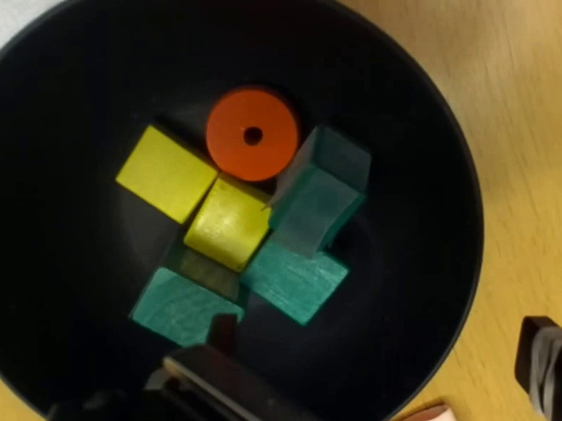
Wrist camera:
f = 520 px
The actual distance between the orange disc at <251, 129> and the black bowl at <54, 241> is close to 3.4 in.
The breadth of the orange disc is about 1.4 in.
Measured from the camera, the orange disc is 7.9 in away.
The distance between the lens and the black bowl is 7.9 in.
